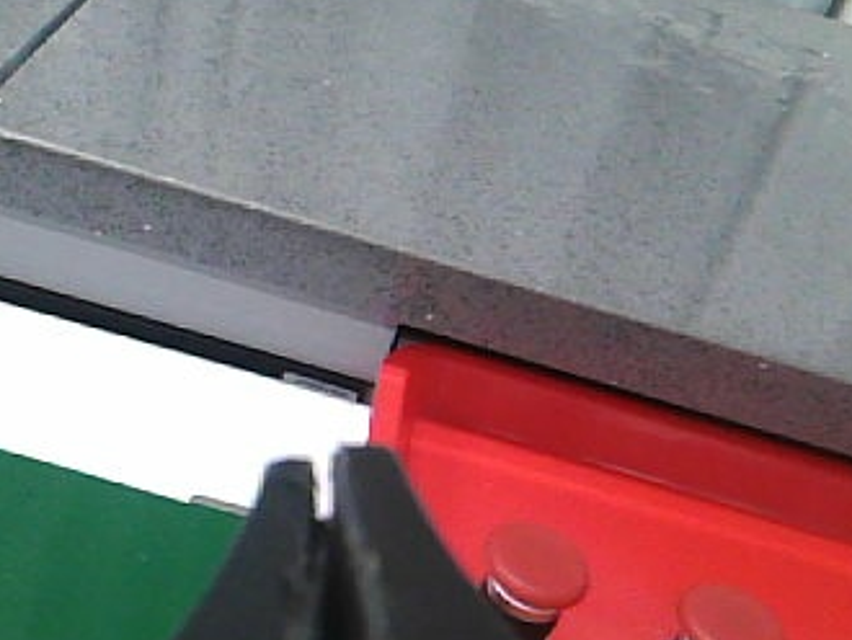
how far forward must the claw go to be level with the red button near (538, 563)
(Unit: millimeters)
280 mm
What planar nudge makes the fingers point straight at the red button near (538, 563)? (Unit: millimeters)
right by 72 mm, down by 205 mm
